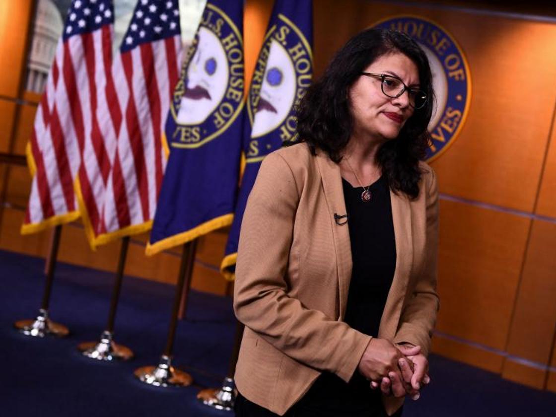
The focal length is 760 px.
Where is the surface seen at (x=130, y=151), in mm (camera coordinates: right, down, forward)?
(-882, -339, 4523)

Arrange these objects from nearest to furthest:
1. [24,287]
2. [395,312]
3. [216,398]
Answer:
1. [395,312]
2. [216,398]
3. [24,287]

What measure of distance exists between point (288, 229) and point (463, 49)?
4.64m

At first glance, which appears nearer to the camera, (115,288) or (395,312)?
(395,312)

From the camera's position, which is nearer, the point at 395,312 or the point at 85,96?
the point at 395,312

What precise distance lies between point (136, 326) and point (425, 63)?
399 cm

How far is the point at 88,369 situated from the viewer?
14.0 ft

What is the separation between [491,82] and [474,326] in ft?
6.10

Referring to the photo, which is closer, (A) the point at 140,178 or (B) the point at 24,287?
(A) the point at 140,178

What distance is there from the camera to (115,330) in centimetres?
517

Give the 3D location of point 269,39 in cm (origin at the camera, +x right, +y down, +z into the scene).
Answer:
(-4, -91, 409)

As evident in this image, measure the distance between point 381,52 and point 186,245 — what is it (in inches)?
113

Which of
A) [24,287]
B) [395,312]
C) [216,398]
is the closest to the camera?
[395,312]

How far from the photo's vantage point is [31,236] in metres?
6.99

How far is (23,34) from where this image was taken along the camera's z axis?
6.80 m

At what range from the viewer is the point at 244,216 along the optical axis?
1.66 metres

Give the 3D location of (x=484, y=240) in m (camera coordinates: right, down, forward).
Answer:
(1.58, 0.24, 5.80)

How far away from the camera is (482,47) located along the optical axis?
5778 millimetres

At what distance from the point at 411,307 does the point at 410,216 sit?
241mm

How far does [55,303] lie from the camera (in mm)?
5538

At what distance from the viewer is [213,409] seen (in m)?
4.00

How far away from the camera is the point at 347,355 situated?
1.54 m

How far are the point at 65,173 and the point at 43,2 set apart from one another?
271 cm
